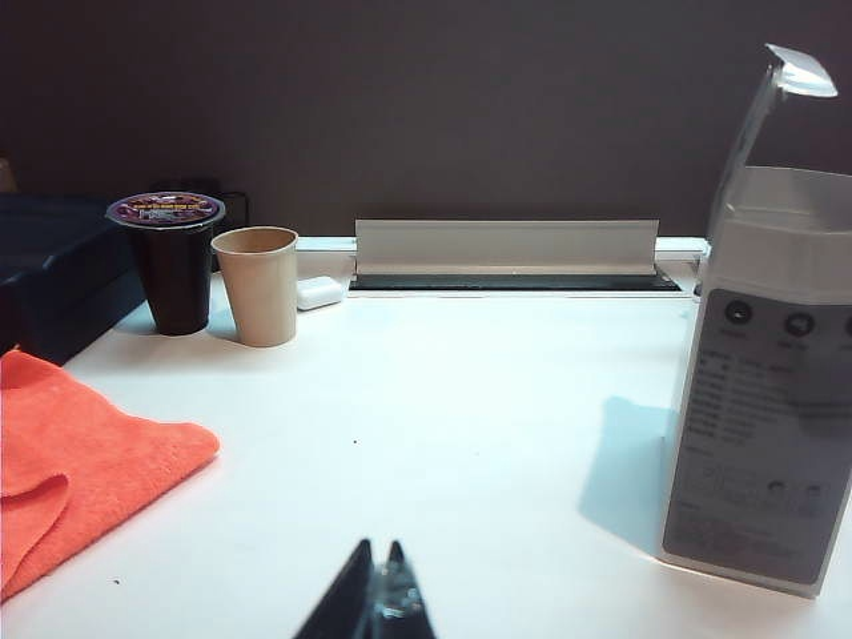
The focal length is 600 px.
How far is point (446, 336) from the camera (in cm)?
57.7
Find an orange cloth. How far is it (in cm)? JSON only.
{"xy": [84, 465], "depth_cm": 38.8}
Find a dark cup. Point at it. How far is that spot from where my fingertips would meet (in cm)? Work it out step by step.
Where the fingertips would meet: at (378, 563), depth ≈ 9.5 cm
Dark cup: at (169, 238), depth ≈ 51.2 cm
Forward = object depth − fingertip depth = 51.2 − 9.5 = 41.7 cm
Right of the fingertips ≈ -21.7 cm
Down from the fingertips ≈ -10.7 cm
Total distance = √(forward² + right² + down²) = √(41.7² + (-21.7)² + (-10.7)²) = 48.2 cm
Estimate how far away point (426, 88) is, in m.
0.702
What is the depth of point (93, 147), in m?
0.729
